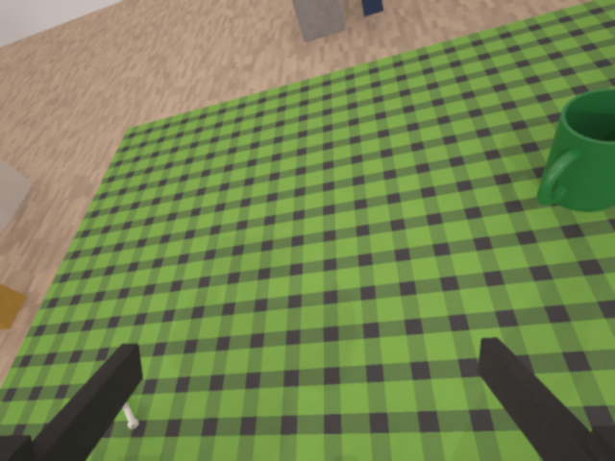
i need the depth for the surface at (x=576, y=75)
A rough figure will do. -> around 18 inches
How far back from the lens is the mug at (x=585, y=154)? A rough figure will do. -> around 12 inches
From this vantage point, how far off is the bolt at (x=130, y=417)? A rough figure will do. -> around 14 inches
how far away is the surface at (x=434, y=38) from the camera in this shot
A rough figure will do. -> around 72 inches
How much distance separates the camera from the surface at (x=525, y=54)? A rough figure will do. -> around 20 inches
